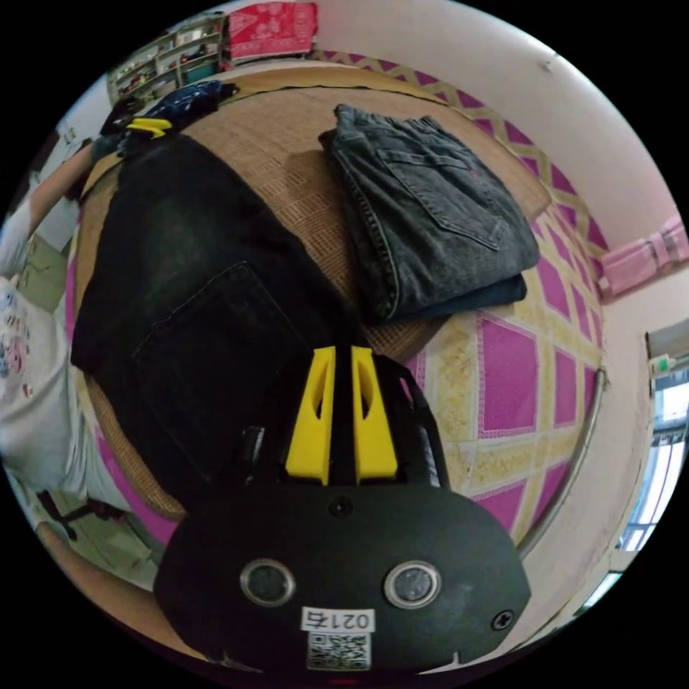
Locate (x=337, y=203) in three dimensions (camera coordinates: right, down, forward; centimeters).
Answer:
(-1.4, -21.9, 26.0)

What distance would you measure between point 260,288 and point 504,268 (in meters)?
0.312

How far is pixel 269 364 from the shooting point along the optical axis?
0.645ft

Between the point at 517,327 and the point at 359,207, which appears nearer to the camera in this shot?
the point at 359,207

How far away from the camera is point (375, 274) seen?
0.637 feet

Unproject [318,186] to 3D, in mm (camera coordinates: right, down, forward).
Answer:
(-46, -262, 263)

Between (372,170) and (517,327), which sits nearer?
(372,170)

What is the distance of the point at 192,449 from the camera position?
0.169 meters

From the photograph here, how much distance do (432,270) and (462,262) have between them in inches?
1.86

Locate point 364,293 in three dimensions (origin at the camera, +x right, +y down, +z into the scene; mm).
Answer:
(20, -62, 221)

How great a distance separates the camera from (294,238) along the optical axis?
0.699 feet

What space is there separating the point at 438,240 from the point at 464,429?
0.247m

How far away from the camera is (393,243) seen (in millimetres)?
189

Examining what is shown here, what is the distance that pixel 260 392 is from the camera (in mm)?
192

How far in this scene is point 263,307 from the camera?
203mm

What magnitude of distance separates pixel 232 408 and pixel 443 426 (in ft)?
0.834

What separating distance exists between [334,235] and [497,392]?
33.9 cm

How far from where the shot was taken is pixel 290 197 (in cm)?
25.0

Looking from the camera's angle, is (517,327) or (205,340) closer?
(205,340)

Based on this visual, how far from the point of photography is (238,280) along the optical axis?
20.3 centimetres

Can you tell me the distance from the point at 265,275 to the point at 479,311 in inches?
12.44
